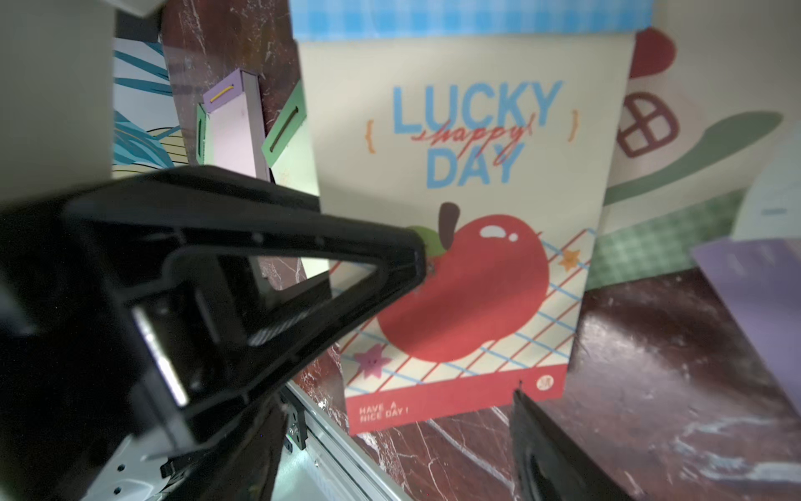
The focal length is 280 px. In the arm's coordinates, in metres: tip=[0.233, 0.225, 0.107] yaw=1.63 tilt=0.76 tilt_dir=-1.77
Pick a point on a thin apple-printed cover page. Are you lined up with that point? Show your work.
Thin apple-printed cover page: pixel (463, 132)
Spot straight below the gripper: (462, 346)
Gap right in the picture ~ 0.001 m
Gap up in the picture ~ 0.083 m
Picture right, in the arm's axes = (cos(yaw), sin(yaw)) = (cos(1.63), sin(1.63)) = (-0.059, 0.998)
Picture up, in the arm's axes = (-sin(yaw), cos(yaw)) = (-0.998, -0.059)
Move = gap right * picture right + gap up * picture up = 0.001 * (-0.059, 0.998) + 0.083 * (-0.998, -0.059) = (-0.083, -0.004) m
Goal = tip + move = (0.233, 0.225) + (-0.083, -0.004) = (0.150, 0.221) m
Length of the move = sqrt((-0.083)**2 + (-0.004)**2) = 0.083 m
Lined up (within 0.02 m)? 0.083 >= 0.02, so no
